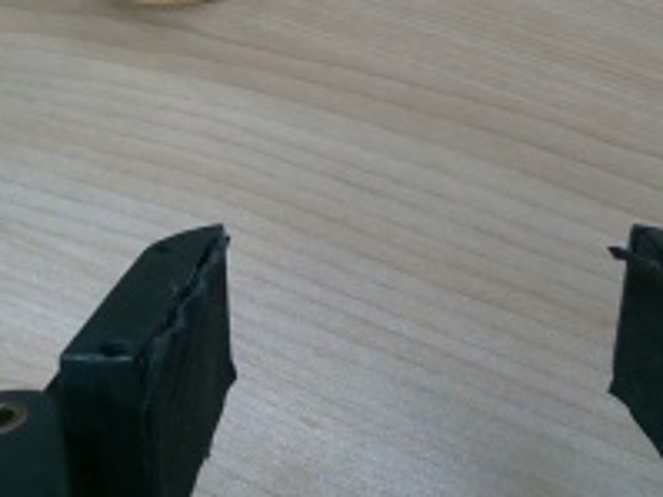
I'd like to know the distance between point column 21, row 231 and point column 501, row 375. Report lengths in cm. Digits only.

11.4

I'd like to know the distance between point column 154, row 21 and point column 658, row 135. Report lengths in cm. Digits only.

14.0

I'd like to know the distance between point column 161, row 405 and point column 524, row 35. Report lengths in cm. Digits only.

16.0

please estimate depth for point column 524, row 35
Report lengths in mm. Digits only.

196

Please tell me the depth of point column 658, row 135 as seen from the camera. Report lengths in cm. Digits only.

17.5

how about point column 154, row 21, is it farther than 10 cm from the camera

yep

